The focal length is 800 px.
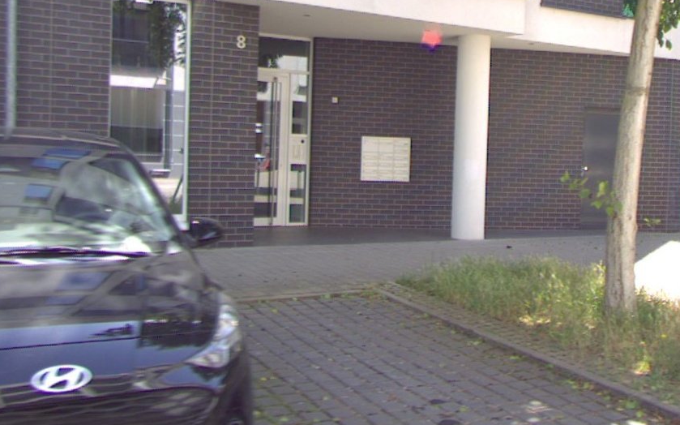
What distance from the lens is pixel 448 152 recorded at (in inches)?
484

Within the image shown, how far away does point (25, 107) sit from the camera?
9.24m

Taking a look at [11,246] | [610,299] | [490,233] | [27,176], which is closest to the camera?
[11,246]

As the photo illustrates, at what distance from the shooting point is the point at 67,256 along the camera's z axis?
3.38m

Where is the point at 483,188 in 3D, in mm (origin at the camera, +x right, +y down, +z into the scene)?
(2476, -389, 13588)

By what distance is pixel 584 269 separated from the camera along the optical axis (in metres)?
8.20

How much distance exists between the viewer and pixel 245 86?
10359mm

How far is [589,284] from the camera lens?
22.4 feet

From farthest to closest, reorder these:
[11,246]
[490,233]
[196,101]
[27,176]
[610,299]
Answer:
1. [490,233]
2. [196,101]
3. [610,299]
4. [27,176]
5. [11,246]

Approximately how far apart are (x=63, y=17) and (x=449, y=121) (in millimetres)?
5775

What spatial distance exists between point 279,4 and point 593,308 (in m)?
6.06

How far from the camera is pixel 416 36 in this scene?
1299 centimetres

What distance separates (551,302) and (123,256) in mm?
4189

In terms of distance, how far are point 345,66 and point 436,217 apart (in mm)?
2886

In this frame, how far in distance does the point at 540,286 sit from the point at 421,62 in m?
6.85

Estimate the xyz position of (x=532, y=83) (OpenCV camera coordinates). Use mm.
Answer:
(3346, -2140, 13546)

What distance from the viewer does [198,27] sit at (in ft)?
32.7

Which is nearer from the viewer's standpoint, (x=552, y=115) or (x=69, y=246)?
(x=69, y=246)

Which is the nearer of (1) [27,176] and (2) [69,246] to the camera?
(2) [69,246]

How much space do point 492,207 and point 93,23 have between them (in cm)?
725

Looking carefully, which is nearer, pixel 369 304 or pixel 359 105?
pixel 369 304

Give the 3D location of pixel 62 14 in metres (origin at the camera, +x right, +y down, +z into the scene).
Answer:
(-3.15, -2.18, 9.27)

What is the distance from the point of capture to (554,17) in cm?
1254
